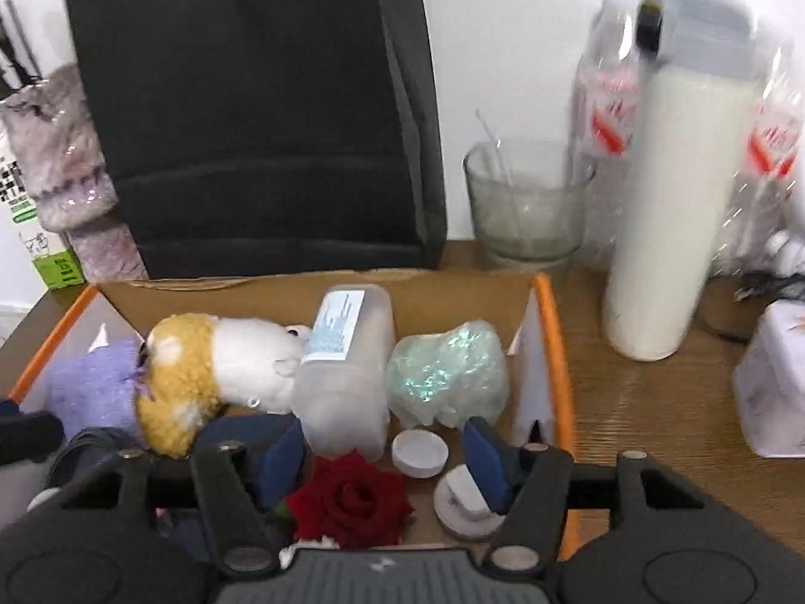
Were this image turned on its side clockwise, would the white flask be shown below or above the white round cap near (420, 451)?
below
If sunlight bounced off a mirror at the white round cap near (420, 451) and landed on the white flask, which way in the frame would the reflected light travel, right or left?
right
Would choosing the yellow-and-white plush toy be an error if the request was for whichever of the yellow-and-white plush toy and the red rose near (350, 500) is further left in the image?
no
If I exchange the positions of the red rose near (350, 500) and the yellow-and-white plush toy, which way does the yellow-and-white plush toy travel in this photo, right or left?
right
